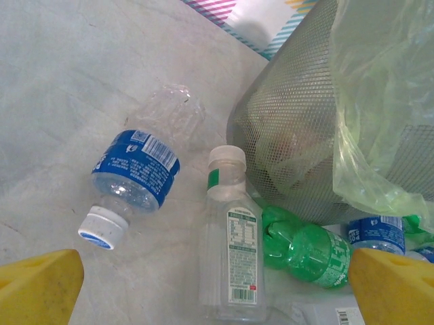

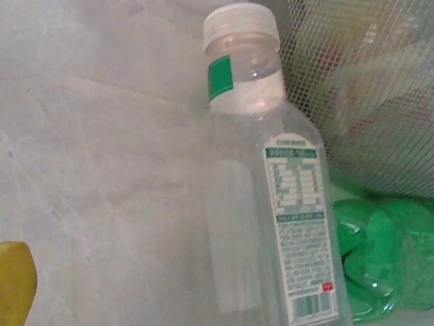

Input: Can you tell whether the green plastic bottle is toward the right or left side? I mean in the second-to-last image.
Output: Right
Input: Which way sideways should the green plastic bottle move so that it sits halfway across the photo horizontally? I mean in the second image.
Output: Left
